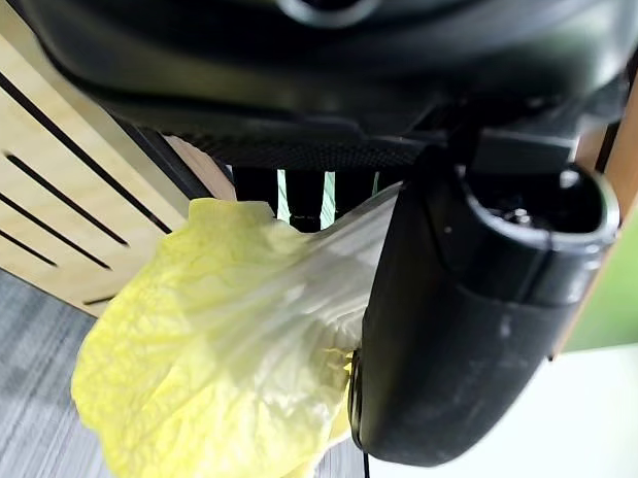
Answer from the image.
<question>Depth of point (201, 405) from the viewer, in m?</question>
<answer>about 0.106 meters</answer>
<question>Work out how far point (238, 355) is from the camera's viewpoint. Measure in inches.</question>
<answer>about 4.2 inches</answer>
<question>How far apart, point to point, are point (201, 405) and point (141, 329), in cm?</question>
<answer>about 3.9 centimeters</answer>
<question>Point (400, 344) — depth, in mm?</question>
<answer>about 66 millimeters</answer>
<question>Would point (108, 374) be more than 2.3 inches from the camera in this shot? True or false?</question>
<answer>true</answer>
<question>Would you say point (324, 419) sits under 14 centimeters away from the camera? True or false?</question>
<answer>true</answer>
